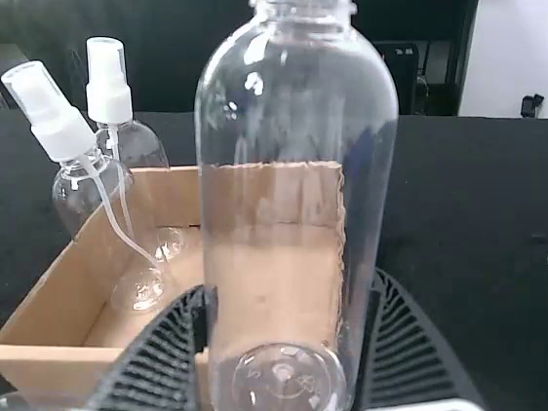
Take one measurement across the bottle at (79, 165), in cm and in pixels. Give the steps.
True span ≈ 15.1 cm
Edge pixels: (23, 65), (157, 304)
Apparent span = sqrt((157 - 23)^2 + (304 - 65)^2) = 274 px
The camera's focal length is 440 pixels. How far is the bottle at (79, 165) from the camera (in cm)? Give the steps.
Depth = focal length * true span / apparent span = 440 * 15.1 / 274 = 24.2 cm
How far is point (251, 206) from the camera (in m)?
0.09
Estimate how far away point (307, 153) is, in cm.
8.7
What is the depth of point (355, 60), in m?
0.09
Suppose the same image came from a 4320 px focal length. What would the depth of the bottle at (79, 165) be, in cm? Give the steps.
Depth = focal length * true span / apparent span = 4320 * 15.1 / 274 = 238.1 cm
